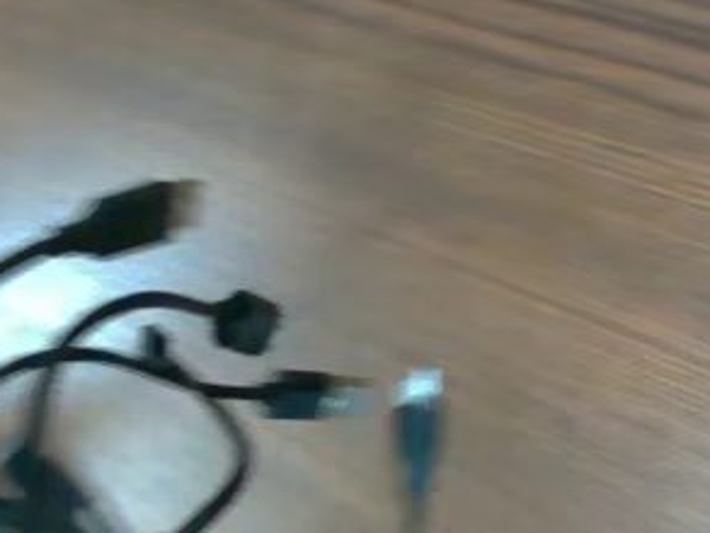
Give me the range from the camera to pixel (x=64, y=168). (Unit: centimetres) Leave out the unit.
36.9
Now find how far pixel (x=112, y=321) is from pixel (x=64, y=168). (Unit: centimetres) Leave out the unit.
7.8
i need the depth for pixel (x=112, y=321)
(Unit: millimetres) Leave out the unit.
363
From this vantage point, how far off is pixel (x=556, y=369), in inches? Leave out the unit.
10.8
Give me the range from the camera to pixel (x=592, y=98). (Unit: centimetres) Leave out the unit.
26.2
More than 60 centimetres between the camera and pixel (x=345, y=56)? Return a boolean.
False
